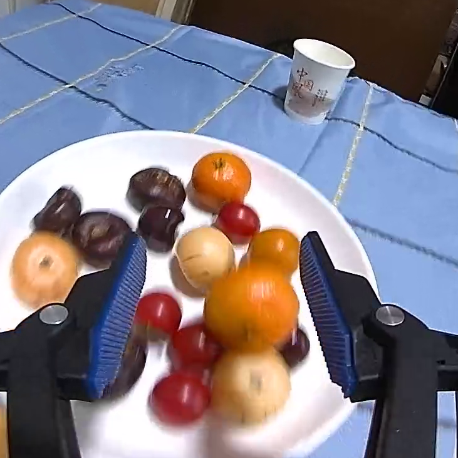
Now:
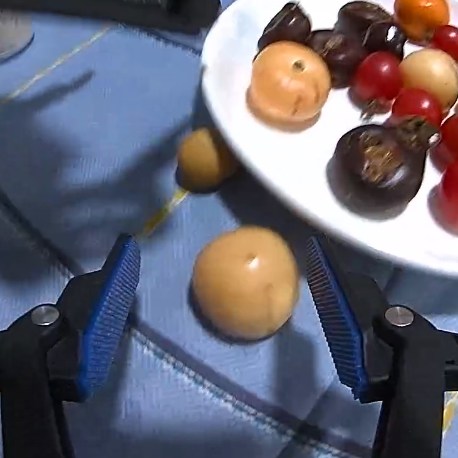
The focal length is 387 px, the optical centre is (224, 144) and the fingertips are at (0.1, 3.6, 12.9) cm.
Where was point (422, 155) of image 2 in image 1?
[142, 359]
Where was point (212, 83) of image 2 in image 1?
out of view
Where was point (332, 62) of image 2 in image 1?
[92, 252]
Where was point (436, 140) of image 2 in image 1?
[167, 343]
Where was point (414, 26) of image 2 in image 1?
[207, 197]
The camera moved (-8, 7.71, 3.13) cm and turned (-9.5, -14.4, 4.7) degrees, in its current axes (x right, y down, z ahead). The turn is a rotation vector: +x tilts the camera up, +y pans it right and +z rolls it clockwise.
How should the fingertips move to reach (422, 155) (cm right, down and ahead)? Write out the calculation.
In image 1: (142, 359)
Lens distortion: too large to triangulate
Depth by eye ≈ 16.0 cm
Right of the camera ≈ 9.0 cm
Down from the camera ≈ 0.5 cm
Offset = (right, down, depth) - fingertips = (9.0, 0.5, 16.0) - (0.1, 3.6, 12.9) = (8.9, -3.1, 3.1) cm
Between the fingers? no
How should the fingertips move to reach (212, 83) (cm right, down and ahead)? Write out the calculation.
In image 1: out of view, so can't triangulate
Depth by eye ≈ 18.3 cm
Right of the camera = (x - centre x) × depth / focal length = (212 - 224) × 18.3 / 387 = -0.6 cm
Down from the camera = (y - centre y) × depth / focal length = (83 - 144) × 18.3 / 387 = -2.9 cm
Offset = (right, down, depth) - fingertips = (-0.6, -2.9, 18.3) - (0.1, 3.6, 12.9) = (-0.7, -6.5, 5.4) cm
Between the fingers? no
